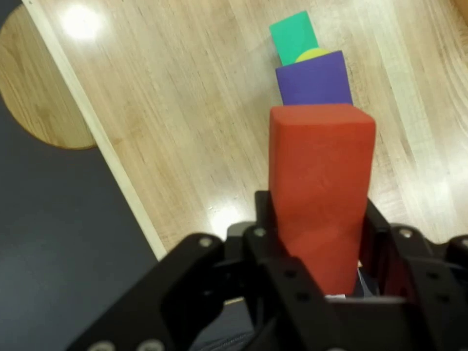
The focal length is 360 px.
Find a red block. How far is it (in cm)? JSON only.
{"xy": [322, 161], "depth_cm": 13.1}
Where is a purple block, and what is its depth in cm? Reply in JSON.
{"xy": [315, 80], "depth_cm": 19.5}
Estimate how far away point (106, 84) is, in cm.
45.0
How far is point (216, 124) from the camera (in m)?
0.443
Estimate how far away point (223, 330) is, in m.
1.820
